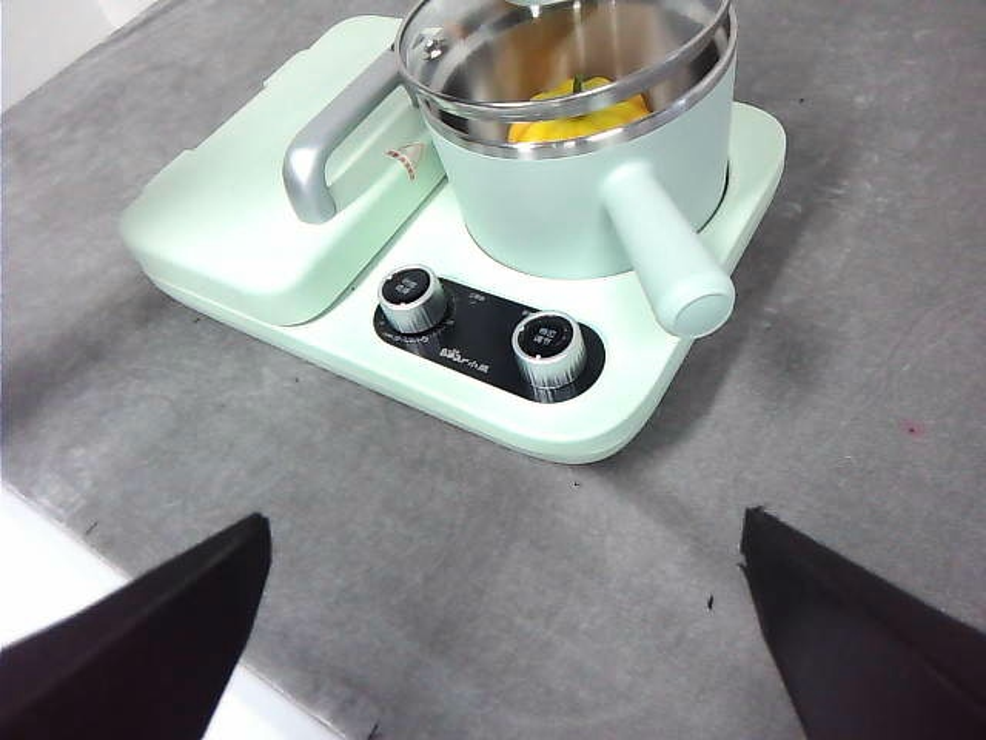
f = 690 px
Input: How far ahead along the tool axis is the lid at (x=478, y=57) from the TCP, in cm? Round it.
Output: 30 cm
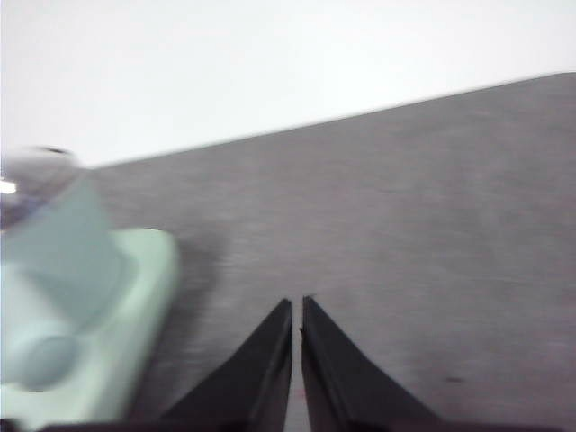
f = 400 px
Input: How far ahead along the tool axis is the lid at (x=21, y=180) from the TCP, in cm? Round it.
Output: 15 cm
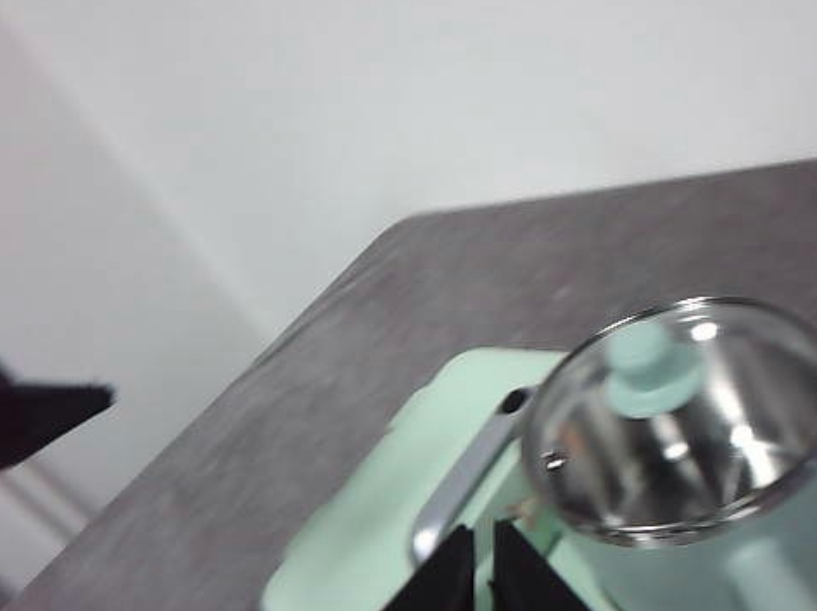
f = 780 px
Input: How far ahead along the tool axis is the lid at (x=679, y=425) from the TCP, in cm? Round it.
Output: 22 cm
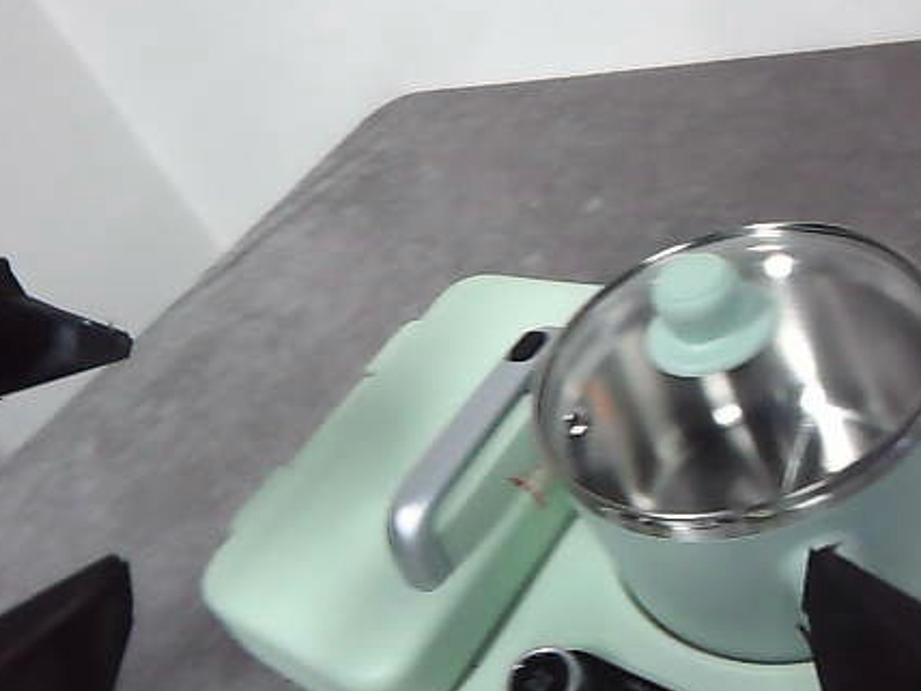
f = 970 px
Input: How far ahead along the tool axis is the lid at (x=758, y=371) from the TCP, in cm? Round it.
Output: 22 cm
